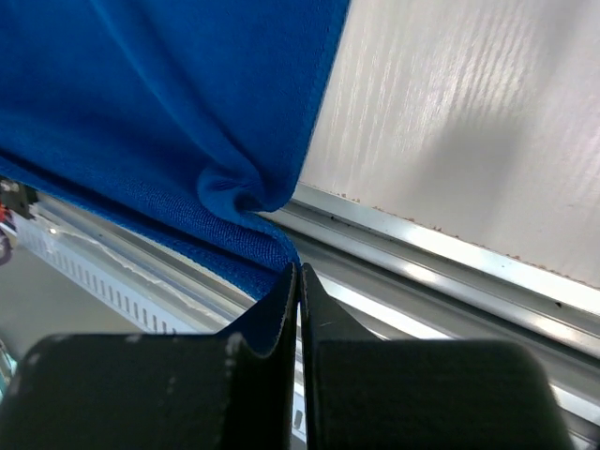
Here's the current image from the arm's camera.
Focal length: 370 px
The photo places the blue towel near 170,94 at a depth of 0.18 m.
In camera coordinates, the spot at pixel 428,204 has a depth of 0.14 m.
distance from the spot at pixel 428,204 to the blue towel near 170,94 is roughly 0.13 m
